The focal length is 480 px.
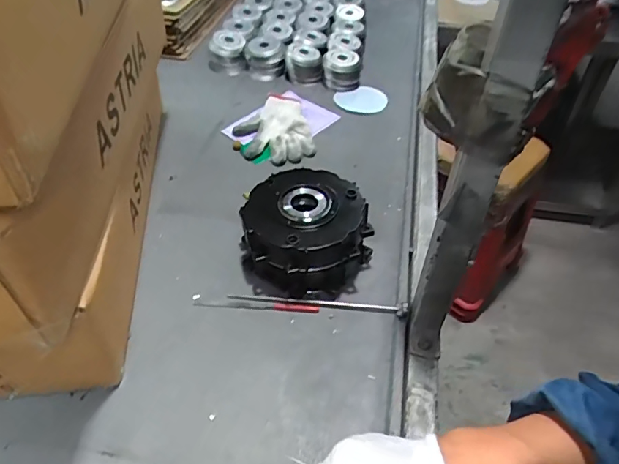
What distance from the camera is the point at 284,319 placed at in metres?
0.66

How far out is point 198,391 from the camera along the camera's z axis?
0.59 meters

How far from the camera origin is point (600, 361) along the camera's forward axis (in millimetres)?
1503

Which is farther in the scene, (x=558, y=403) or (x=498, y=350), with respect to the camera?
(x=498, y=350)

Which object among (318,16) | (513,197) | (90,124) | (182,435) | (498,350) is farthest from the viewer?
(498,350)

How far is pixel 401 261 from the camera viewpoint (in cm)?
74.0

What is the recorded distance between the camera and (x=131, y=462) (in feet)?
1.73

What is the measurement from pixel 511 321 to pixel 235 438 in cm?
127.0

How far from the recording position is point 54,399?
1.897 ft

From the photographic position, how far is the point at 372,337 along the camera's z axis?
2.129 feet

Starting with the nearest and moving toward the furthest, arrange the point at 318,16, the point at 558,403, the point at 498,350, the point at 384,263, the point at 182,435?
1. the point at 558,403
2. the point at 182,435
3. the point at 384,263
4. the point at 318,16
5. the point at 498,350

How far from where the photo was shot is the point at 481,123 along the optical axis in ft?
1.36

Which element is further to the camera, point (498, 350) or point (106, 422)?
point (498, 350)

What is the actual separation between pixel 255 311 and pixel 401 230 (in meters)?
0.27

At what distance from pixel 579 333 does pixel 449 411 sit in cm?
54.6

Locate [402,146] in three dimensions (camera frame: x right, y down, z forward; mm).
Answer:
(184, -168, 953)

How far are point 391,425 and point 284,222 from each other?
0.29 m

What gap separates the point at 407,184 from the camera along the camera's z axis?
2.882 ft

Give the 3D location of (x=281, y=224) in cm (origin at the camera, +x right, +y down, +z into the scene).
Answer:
(-3.8, -1.0, 65.5)

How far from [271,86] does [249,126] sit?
181mm

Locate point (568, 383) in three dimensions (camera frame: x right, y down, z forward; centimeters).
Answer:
(18.1, 10.6, 33.8)

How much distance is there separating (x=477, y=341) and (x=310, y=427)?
110.4cm
